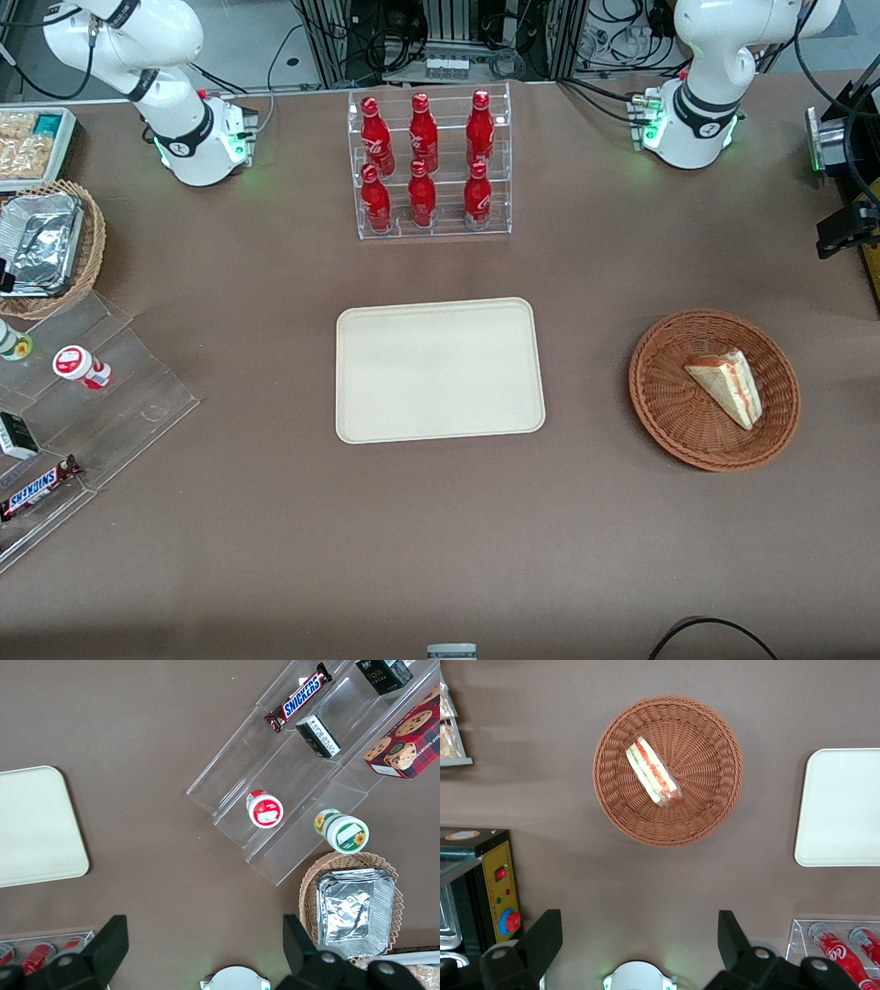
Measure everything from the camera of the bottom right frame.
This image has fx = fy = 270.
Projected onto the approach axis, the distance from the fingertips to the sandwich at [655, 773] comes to 33.3 centimeters.
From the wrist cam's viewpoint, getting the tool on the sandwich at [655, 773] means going up.
